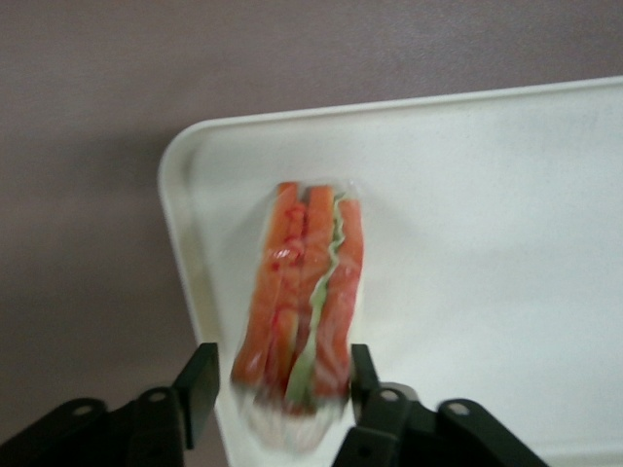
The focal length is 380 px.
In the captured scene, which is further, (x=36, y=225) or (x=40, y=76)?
(x=36, y=225)

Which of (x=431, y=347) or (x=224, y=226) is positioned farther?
(x=431, y=347)

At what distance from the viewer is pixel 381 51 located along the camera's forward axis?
189 mm

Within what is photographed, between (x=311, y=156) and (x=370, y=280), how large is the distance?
84 mm

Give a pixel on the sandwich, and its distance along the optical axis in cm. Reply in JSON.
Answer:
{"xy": [307, 292], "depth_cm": 14.8}

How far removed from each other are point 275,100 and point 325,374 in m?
0.140

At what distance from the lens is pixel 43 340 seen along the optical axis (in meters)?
0.249

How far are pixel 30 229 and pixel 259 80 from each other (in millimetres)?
162

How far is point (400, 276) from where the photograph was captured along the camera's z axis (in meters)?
0.232

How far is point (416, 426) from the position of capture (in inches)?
4.16

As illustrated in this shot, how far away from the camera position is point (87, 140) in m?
0.205

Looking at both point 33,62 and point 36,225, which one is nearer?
point 33,62

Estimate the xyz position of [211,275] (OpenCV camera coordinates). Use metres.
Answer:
(-0.062, 0.023, 0.230)

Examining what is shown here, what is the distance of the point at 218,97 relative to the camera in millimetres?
197

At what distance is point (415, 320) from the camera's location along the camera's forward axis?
0.242m

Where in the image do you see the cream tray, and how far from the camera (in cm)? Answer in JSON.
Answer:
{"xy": [487, 195], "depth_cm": 21.4}

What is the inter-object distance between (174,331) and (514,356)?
0.226m

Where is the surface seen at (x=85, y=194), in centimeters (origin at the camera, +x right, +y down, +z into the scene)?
(-13.1, -2.6, 21.5)

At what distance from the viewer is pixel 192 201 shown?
21.4 centimetres
